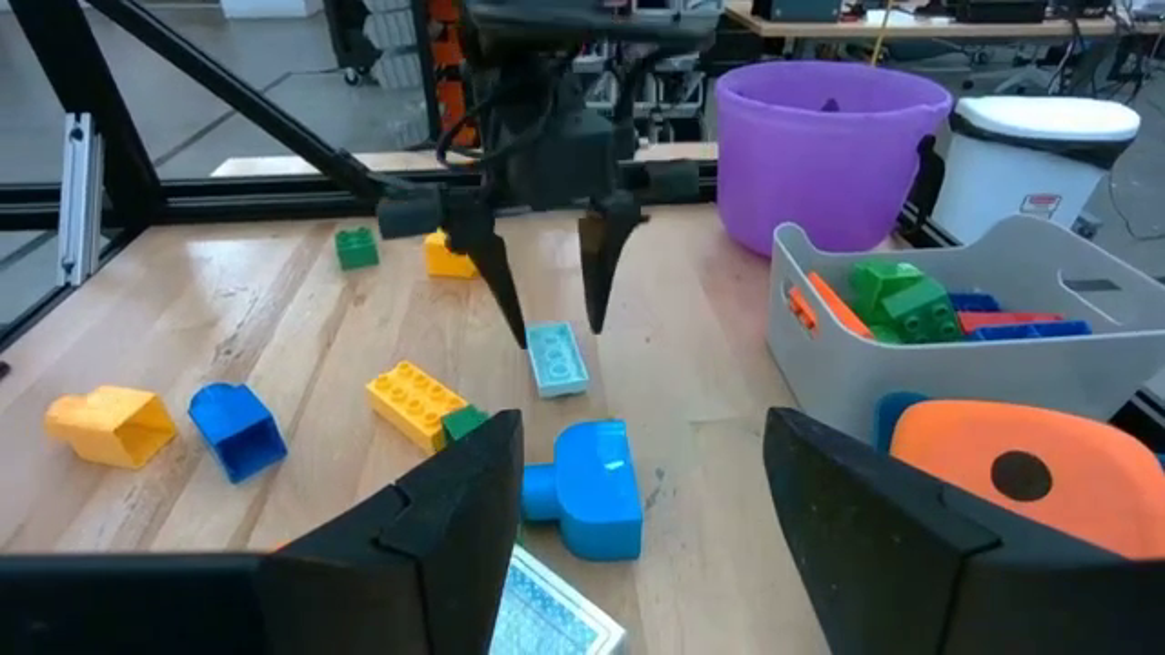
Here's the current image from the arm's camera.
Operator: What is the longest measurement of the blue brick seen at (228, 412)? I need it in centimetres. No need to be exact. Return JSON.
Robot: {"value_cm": 6}
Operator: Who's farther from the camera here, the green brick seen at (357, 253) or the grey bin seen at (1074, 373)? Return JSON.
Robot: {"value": "green brick"}
